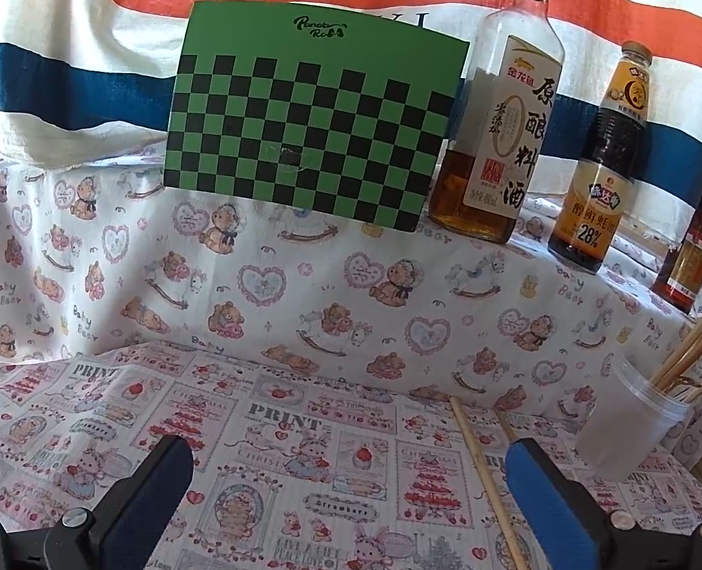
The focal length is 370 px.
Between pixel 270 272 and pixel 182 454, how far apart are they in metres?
0.184

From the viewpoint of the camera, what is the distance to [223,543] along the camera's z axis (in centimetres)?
15.2

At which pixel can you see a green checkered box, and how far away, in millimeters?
(312,121), 209 millimeters

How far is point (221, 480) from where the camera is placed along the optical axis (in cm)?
19.0

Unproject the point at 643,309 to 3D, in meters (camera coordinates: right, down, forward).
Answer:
(0.283, 0.013, 0.278)

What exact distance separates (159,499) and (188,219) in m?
0.217

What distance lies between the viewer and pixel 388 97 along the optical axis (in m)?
0.201

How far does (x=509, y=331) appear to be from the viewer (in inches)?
11.42

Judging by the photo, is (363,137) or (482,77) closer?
(363,137)

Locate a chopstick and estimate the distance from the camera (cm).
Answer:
[499, 514], 20.5 cm

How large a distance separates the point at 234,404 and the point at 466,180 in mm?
239

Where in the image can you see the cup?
[629,422]

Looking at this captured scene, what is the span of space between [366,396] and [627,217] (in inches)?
12.14

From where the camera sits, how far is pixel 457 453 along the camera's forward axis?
26.0 centimetres

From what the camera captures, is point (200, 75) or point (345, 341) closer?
point (200, 75)

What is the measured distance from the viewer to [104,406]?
212 mm

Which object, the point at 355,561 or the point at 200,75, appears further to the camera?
the point at 200,75

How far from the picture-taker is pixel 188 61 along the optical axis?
0.622ft

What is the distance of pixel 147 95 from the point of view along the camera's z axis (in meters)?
0.249

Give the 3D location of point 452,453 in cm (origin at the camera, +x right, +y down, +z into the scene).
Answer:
(8.0, 12.9, 25.9)
